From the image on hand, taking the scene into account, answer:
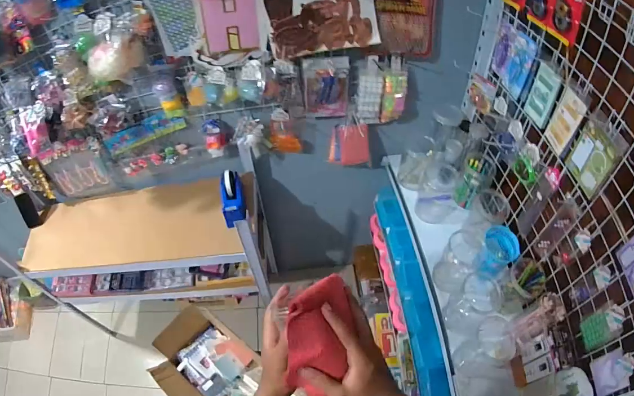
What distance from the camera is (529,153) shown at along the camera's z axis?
721 millimetres

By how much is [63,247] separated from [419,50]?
4.219 feet

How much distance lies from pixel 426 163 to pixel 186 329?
32.99 inches

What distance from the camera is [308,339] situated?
394 millimetres

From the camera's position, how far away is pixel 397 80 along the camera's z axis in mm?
863

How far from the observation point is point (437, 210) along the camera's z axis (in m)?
0.958

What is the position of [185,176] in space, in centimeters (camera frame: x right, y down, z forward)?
(-41.9, -7.5, 106.4)

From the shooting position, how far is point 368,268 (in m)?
1.447

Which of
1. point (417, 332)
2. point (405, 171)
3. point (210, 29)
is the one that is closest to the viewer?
point (210, 29)

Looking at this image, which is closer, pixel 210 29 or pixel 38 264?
pixel 210 29

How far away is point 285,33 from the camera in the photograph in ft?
2.386

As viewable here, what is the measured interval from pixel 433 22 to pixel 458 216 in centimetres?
53.9

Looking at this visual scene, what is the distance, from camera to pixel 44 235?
3.096 feet

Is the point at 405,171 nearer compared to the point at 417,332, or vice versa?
the point at 417,332

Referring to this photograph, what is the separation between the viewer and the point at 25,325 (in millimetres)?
1339

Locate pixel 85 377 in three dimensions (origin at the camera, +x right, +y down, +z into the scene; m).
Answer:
(-1.139, 0.877, 1.268)

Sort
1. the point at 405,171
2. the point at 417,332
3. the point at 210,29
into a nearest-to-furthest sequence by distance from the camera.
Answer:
the point at 210,29, the point at 417,332, the point at 405,171

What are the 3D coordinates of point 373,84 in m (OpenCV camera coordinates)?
(0.151, -0.295, 0.863)

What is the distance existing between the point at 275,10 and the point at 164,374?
96.3 cm

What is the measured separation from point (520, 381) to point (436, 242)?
43.2cm

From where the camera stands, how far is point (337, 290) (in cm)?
43.0

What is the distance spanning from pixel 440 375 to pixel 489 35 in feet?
2.883

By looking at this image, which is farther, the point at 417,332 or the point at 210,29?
the point at 417,332
